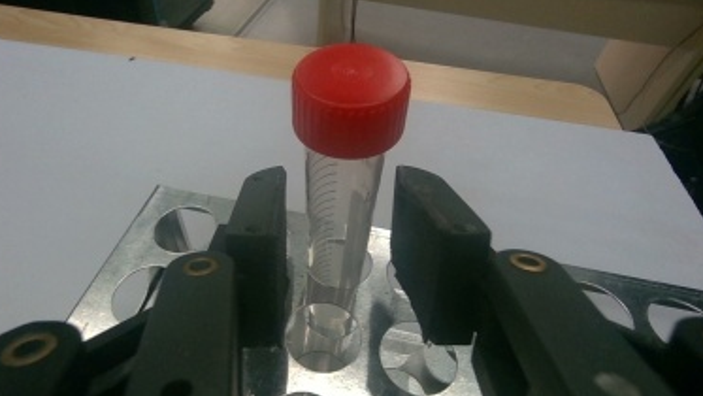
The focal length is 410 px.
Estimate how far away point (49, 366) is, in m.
0.053
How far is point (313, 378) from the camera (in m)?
0.092
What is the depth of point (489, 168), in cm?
25.6
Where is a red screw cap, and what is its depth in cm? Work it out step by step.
Position in the image: (351, 82)
Opposite edges: (293, 100), (408, 100)
Apparent size = 408 - 293 = 115 px
True size: about 1.9 cm
Distance from the camera = focal length * true size / apparent size = 410 * 1.9 / 115 = 6.8 cm
